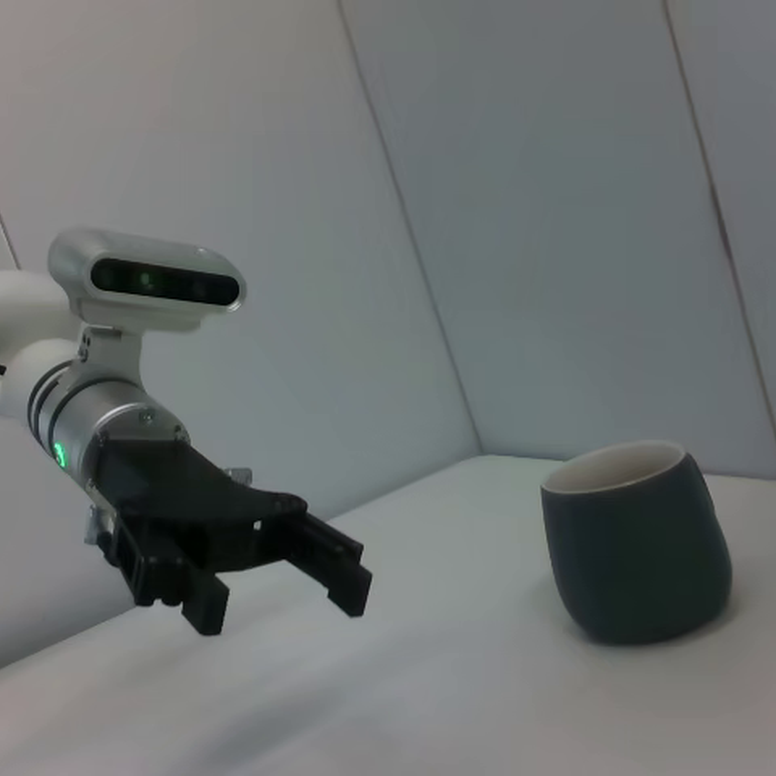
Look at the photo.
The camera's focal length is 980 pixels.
Input: Let's figure out how wide the cup is. Use cm.
Output: ~9.0 cm
Input: How far is the cup from where the picture was taken in cm?
Output: ~50.3 cm
